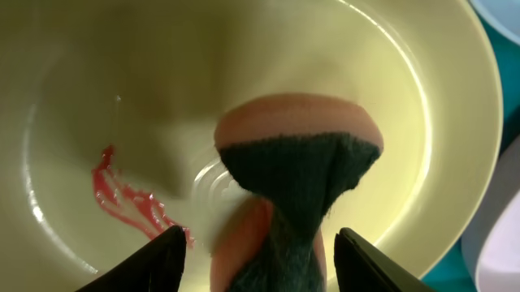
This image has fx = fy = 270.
What's the move from fingertips to the sponge, per gripper axis?
A) right: 0.012 meters; up: 0.040 meters; back: 0.001 meters
B) right: 0.012 meters; down: 0.040 meters; back: 0.001 meters
Answer: A) right: 0.012 meters; up: 0.040 meters; back: 0.001 meters
